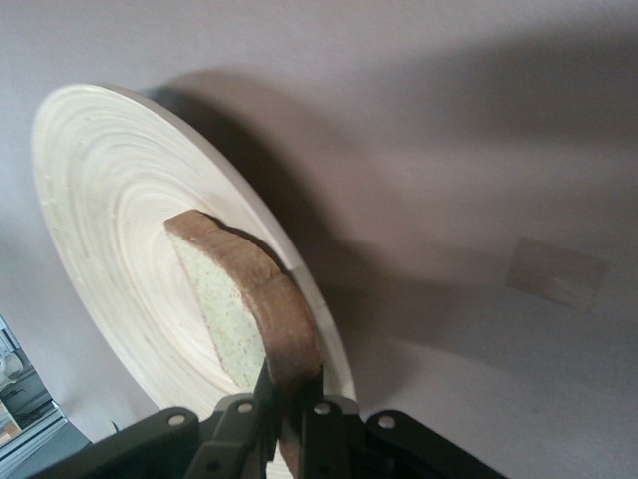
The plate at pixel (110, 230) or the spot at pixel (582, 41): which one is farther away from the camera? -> plate at pixel (110, 230)
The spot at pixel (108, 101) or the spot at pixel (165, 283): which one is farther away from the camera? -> spot at pixel (165, 283)
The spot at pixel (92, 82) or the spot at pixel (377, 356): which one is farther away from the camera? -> spot at pixel (92, 82)
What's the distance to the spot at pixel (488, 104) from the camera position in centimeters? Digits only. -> 12.9
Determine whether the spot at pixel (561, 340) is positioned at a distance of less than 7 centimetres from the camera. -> No.
